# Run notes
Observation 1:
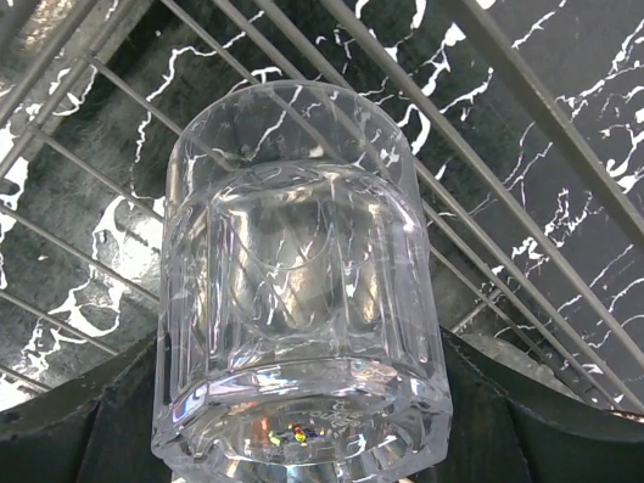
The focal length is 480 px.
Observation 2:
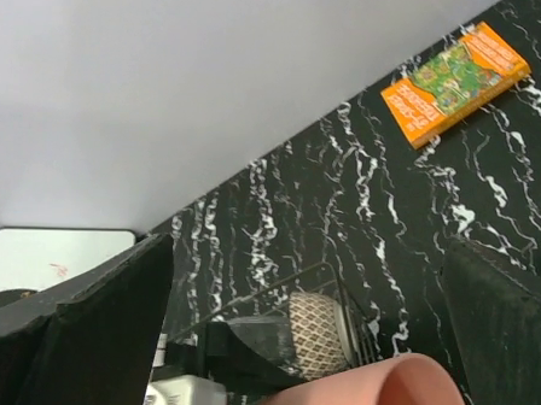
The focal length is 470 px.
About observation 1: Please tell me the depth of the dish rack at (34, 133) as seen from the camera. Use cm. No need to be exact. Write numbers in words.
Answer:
eighteen centimetres
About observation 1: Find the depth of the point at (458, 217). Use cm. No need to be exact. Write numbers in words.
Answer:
twenty-three centimetres
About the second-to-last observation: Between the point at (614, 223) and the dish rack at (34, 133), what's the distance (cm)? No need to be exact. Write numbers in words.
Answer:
twenty-eight centimetres
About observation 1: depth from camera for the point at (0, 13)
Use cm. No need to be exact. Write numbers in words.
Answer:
sixteen centimetres
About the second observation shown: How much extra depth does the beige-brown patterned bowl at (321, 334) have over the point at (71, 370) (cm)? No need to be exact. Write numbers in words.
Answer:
forty-three centimetres
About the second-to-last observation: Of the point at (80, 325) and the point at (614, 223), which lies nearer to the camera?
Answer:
the point at (80, 325)
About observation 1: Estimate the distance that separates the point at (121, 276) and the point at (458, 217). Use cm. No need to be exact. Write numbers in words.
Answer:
sixteen centimetres
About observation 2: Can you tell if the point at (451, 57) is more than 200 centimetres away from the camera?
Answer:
no
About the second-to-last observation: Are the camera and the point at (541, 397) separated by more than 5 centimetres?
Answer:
yes
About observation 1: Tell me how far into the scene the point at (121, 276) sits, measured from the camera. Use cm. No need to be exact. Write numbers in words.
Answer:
twenty-one centimetres
